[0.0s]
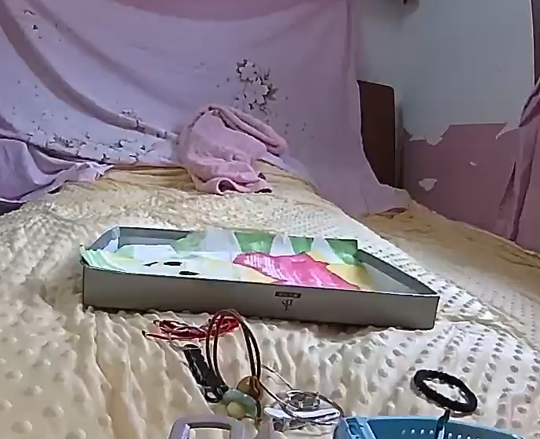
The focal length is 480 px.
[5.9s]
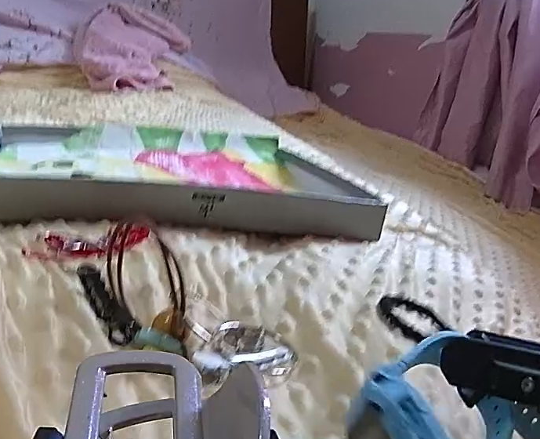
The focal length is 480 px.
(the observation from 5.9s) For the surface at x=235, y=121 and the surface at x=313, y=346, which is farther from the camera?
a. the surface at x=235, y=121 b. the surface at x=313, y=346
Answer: a
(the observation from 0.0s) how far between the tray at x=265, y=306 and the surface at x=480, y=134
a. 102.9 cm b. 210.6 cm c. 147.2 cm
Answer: c
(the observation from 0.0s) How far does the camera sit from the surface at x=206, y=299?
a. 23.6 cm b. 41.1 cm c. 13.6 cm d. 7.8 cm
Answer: b
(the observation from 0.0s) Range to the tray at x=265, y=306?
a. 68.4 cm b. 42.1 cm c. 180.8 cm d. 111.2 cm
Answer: b
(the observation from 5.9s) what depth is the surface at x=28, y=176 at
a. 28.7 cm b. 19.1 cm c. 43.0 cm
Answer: a
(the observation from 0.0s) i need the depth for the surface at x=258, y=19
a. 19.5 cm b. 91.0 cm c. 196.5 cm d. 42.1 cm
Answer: c
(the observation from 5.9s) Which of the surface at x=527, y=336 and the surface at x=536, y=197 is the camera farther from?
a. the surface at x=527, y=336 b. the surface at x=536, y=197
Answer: b
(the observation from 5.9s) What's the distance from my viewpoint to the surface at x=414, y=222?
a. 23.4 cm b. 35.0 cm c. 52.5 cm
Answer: c
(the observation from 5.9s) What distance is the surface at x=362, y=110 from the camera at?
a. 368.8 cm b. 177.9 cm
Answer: b
